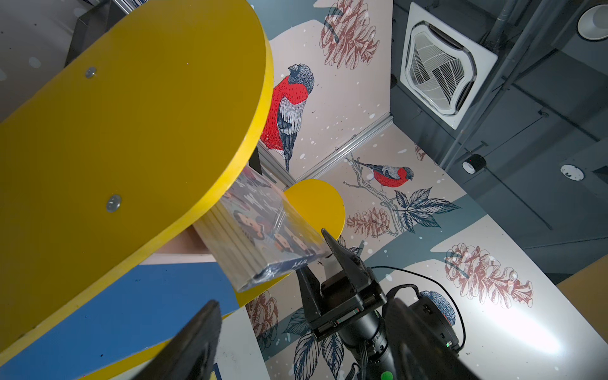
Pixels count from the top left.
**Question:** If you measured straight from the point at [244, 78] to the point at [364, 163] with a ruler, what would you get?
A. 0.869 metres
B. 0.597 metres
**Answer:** A. 0.869 metres

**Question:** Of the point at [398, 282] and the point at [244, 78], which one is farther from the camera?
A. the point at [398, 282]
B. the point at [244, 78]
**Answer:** A. the point at [398, 282]

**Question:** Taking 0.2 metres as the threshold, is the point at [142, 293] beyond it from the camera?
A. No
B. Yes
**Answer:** B. Yes

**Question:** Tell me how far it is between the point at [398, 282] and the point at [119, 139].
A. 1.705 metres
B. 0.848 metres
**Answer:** B. 0.848 metres

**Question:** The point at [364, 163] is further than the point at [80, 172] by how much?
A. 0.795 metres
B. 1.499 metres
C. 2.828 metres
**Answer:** A. 0.795 metres

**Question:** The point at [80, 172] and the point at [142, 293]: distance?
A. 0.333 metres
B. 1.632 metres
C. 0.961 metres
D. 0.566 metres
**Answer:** A. 0.333 metres

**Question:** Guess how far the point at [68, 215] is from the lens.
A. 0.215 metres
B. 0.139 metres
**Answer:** B. 0.139 metres

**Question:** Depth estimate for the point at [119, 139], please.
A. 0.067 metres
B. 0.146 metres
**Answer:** B. 0.146 metres

